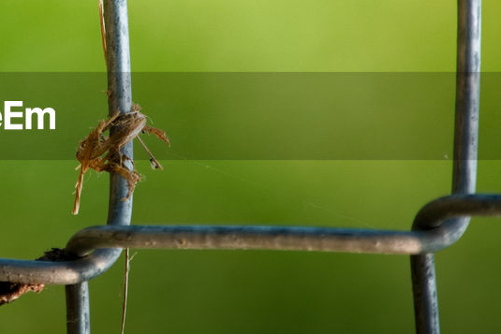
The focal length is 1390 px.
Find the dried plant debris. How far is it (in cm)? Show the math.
Pixel: (111, 150)
Edges: (72, 201), (147, 118)
Size in the image = √((147 − 72)² + (201 − 118)²) = 112 px
True size ≈ 1.6 cm
Distance from the camera = focal length × true size ÷ size in the image = 1390 × 1.6 ÷ 112 = 19.9 cm
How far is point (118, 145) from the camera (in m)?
0.205
